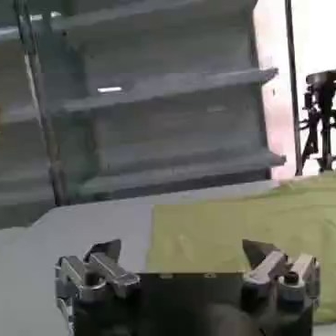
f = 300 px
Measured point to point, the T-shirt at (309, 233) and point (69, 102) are 111 cm apart.
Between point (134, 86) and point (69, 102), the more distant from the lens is point (134, 86).
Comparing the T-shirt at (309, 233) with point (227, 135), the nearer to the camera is the T-shirt at (309, 233).
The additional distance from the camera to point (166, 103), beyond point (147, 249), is 110 cm.
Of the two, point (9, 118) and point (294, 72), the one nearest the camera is point (294, 72).
